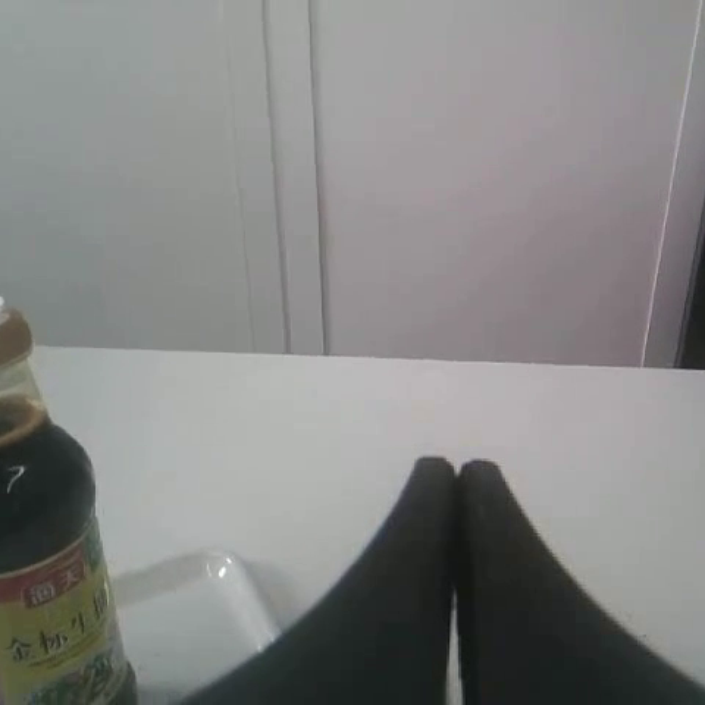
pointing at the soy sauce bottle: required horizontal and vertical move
left 17cm, down 16cm
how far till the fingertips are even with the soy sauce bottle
14cm
